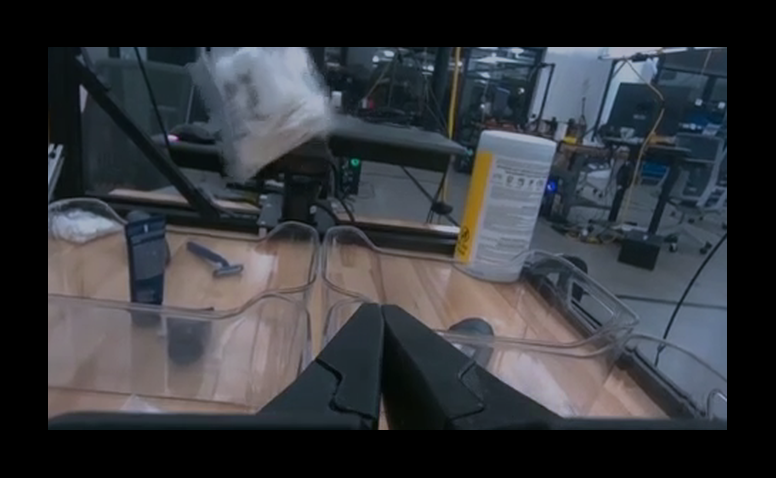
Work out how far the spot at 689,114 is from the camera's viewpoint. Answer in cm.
Around 514.9 centimetres
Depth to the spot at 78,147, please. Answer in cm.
Around 66.1 centimetres
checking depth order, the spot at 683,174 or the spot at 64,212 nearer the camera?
The spot at 64,212
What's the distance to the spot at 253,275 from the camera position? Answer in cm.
Around 59.4 centimetres
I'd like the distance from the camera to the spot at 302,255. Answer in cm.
Around 69.1 centimetres
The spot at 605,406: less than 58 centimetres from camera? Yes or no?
Yes
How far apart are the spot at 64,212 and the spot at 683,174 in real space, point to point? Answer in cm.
Around 586.6 centimetres
